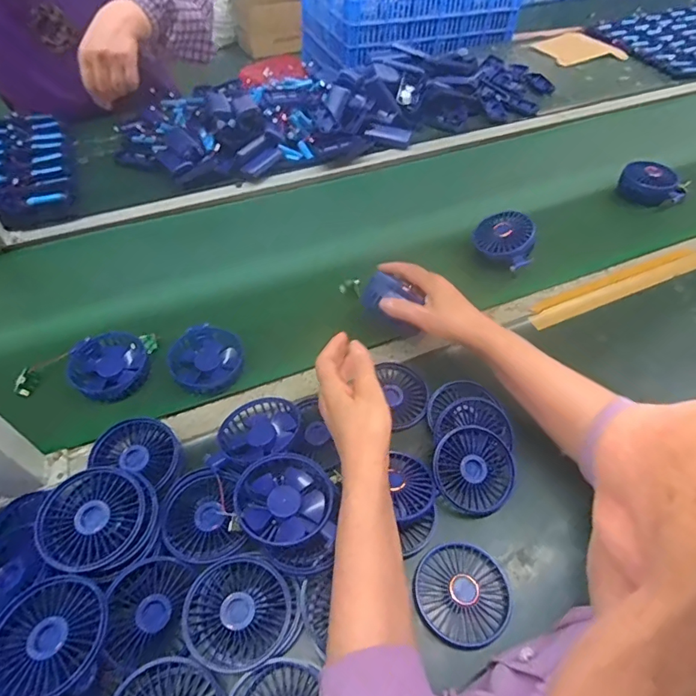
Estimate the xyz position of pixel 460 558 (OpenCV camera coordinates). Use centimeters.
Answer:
(10.9, 20.4, 46.4)

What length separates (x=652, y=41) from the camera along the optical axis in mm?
1240

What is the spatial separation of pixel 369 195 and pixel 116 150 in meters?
0.475

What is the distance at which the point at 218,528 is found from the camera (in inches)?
17.61

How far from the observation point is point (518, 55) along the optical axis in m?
1.201

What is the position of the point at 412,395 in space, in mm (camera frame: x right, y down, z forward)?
(77, 57, 571)

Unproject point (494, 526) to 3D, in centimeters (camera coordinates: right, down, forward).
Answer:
(14.8, 18.1, 48.3)

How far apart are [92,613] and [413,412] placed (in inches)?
14.26

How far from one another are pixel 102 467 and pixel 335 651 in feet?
0.897

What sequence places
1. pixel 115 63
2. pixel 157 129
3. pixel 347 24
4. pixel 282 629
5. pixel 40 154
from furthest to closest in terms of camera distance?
1. pixel 347 24
2. pixel 157 129
3. pixel 40 154
4. pixel 115 63
5. pixel 282 629

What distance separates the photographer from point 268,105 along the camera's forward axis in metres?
0.880

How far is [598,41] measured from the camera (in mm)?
1258

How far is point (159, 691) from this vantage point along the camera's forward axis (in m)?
0.381

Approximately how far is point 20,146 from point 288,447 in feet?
2.534

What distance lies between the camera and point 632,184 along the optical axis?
821mm

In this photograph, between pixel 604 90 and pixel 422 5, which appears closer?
pixel 604 90

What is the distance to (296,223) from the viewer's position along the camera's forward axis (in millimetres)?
856

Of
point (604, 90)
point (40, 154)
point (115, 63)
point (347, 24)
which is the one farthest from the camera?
point (347, 24)

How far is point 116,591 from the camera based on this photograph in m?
0.400

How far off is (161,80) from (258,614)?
0.999 m

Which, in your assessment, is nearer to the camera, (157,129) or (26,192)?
(26,192)

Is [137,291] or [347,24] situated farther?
[347,24]

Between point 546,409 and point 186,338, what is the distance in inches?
16.88
